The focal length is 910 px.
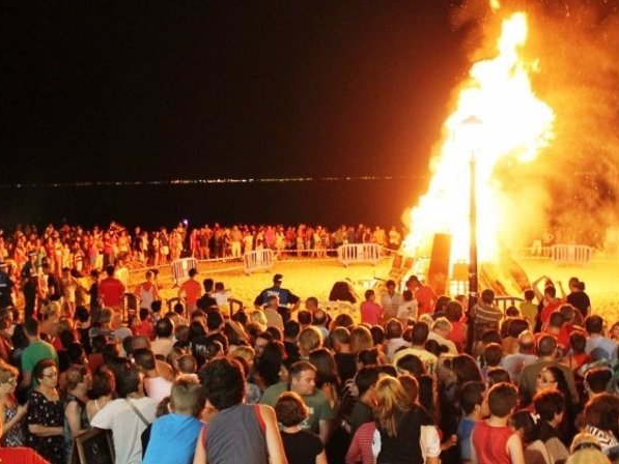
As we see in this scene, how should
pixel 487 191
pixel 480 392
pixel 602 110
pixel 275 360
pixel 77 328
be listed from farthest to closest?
pixel 602 110
pixel 487 191
pixel 77 328
pixel 275 360
pixel 480 392

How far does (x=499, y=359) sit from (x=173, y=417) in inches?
175

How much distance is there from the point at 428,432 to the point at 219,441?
1848 mm

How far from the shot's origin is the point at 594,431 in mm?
6505

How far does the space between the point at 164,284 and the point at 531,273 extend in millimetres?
10672

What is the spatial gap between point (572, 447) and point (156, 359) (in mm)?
3654

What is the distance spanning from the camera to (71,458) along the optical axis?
6.67m

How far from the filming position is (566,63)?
1327 inches

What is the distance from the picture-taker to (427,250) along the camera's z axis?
2308cm

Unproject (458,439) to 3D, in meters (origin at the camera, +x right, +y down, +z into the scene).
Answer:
(1.13, 1.58, 7.06)

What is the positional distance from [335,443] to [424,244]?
1634cm

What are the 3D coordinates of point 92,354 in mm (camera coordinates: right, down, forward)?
(-2373, 1346, 9923)

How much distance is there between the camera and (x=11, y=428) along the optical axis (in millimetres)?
7167

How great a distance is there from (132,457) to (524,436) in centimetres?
285

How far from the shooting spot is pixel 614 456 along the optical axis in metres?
6.08

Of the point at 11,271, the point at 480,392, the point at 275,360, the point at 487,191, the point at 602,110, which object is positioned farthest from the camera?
the point at 602,110

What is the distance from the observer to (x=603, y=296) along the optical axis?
2210cm

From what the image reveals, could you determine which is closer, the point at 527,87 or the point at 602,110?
the point at 527,87

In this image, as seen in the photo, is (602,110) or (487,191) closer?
(487,191)

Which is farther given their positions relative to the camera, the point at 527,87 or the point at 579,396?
the point at 527,87

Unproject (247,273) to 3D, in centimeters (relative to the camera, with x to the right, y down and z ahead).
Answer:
(-190, 128, 2773)

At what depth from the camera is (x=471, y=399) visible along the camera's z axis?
6.86 m

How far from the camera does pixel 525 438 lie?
6.51 m
